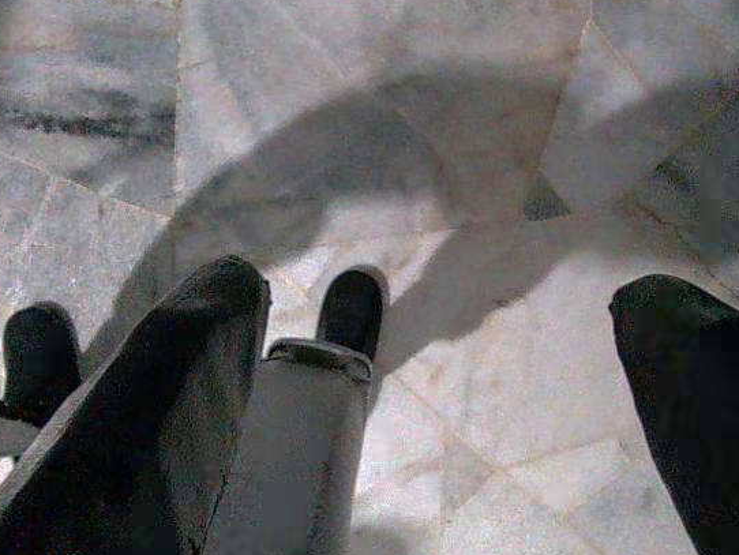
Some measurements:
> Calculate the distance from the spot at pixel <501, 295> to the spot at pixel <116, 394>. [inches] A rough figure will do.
Roughly 24 in.
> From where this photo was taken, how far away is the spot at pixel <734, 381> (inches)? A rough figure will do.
Estimated at 3 in.
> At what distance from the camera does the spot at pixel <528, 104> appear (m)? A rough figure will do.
It's 0.64 m away.
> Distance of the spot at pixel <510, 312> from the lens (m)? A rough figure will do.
Roughly 0.64 m from the viewpoint.
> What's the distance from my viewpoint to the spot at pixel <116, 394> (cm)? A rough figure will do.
I'd estimate 6 cm.
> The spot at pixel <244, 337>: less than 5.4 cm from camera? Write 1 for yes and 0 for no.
0
